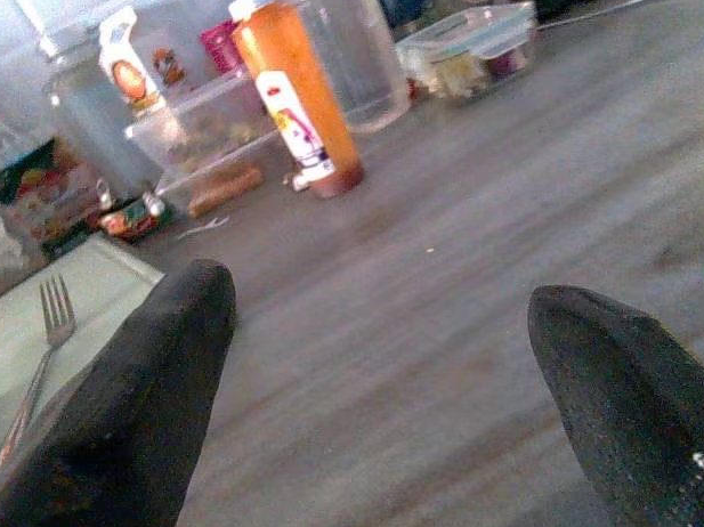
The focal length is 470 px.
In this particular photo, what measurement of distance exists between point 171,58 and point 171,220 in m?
0.213

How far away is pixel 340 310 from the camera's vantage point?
10.03 inches

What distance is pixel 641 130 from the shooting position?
28.0 cm

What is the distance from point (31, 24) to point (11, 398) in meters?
0.512

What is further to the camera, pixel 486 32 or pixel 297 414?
pixel 486 32

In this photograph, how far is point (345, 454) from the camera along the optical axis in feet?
0.590

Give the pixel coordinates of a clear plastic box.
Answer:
(209, 132)

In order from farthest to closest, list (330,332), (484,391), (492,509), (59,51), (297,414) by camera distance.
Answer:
(59,51)
(330,332)
(297,414)
(484,391)
(492,509)

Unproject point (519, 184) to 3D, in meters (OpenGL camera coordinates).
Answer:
(0.103, 0.049, -0.286)

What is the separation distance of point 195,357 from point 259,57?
325 millimetres

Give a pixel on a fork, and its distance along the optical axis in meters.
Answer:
(59, 330), 0.355 meters

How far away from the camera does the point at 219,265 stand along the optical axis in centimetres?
9.7

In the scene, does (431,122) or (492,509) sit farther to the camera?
(431,122)

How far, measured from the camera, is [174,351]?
0.231 ft

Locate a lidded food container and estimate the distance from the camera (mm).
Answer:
[472,41], 436 mm

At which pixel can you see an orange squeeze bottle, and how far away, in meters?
[297,97], 0.368 meters

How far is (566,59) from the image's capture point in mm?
435

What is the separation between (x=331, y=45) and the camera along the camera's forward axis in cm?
49.1

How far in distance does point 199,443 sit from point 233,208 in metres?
0.403

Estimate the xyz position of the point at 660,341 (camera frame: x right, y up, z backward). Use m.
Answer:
(0.047, -0.012, -0.070)

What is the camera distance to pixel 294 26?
1.149ft
